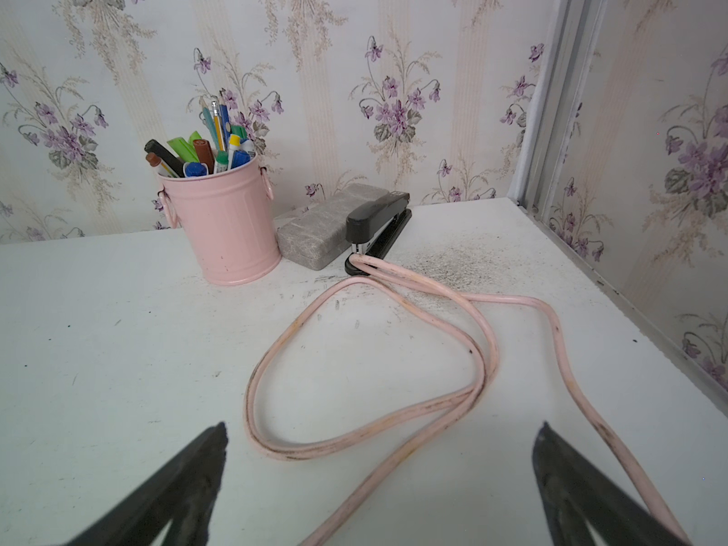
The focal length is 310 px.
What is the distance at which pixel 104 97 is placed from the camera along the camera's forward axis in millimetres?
407

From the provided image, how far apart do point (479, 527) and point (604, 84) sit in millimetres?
456

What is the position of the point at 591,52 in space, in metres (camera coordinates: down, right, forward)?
(-0.257, 0.285, 0.371)

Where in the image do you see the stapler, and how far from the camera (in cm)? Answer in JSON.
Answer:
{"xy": [377, 217], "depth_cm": 33.9}

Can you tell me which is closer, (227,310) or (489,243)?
(227,310)

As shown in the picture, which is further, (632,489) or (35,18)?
(35,18)

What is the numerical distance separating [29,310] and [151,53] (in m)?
0.310

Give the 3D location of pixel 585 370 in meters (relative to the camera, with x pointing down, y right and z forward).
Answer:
(0.069, 0.170, 0.229)

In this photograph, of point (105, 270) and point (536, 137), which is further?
point (536, 137)

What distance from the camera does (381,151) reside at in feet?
1.520

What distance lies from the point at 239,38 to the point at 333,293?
32.3cm

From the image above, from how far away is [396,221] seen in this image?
1.318 feet

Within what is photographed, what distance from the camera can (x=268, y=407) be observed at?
229 millimetres

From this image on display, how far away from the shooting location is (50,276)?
389 mm

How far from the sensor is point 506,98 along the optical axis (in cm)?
43.3

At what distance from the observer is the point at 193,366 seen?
264mm

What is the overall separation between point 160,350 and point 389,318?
0.685 feet

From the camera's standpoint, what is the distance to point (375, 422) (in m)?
0.214
